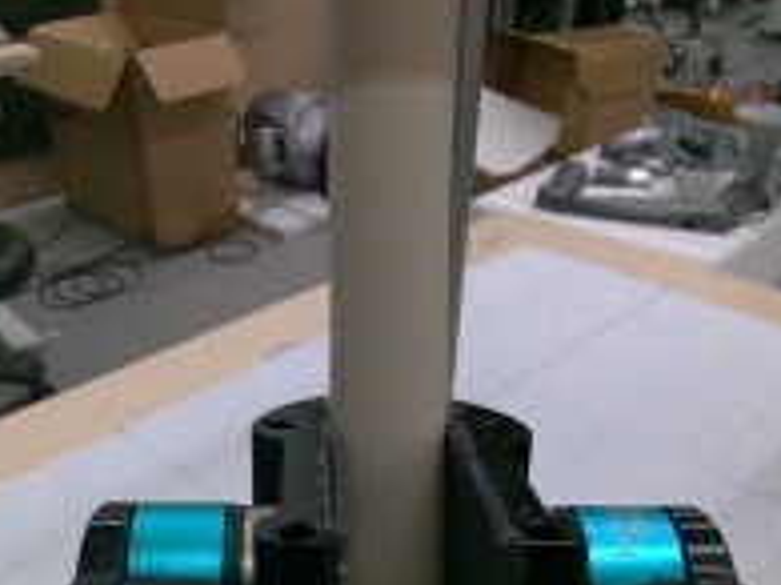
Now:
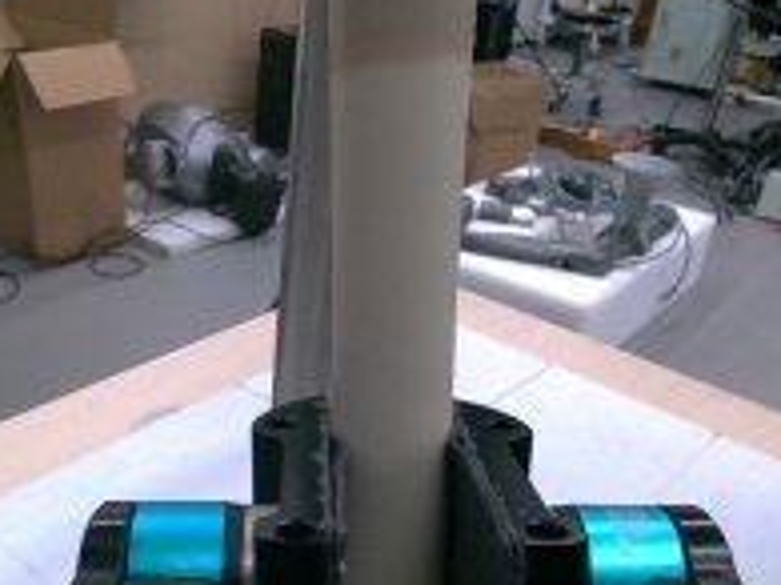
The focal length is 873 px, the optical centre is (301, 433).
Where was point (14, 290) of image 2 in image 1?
[136, 278]
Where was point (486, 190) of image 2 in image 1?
[600, 154]
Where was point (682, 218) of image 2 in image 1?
out of view
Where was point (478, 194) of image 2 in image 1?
[592, 159]
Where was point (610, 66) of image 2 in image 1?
[732, 23]
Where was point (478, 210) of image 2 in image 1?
[592, 175]
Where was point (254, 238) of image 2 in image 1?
hidden
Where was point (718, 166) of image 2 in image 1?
out of view
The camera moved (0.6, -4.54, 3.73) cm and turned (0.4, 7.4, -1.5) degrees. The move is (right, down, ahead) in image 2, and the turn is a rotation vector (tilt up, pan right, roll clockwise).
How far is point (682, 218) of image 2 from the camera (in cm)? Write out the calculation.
Same point in image 1: out of view, so can't triangulate
Depth by eye: about 228.1 cm
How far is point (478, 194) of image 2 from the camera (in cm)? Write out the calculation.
Same point in image 1: (592, 159)
Lens distortion: small
With the camera's turn undone = (592, 159) rotated by (-0.4, -7.4, 1.5) degrees = (477, 181)
Parallax in y = 181 - 194 = -13 px
Pixels from centre = 181 - 433 = -252 px
Depth = (focal length * move down - pixels from centre * move ahead) / parallax = (873 * (-4.54) - (-252) * 3.73) / (-13) = (-3963.42 - (-939.96)) / (-13) = -3023.46 / (-13) = 232.6 cm
